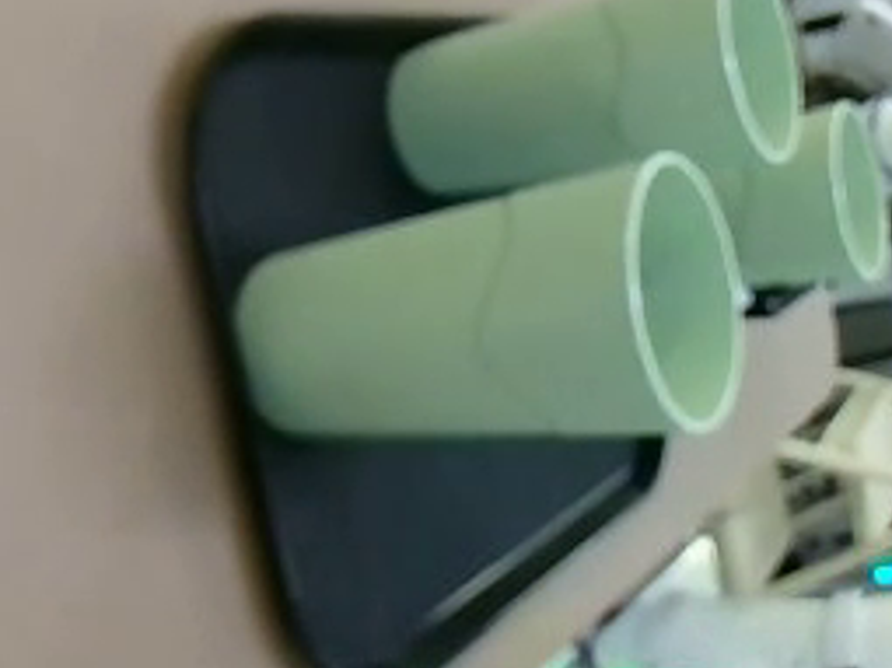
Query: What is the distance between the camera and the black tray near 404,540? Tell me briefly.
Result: That's 504 mm.
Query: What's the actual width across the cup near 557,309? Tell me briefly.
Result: My estimate is 72 mm.
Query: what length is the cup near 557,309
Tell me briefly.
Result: My estimate is 172 mm.
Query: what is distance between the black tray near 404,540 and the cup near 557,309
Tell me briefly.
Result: Around 187 mm.
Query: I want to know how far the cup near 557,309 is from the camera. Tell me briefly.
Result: Estimated at 365 mm.
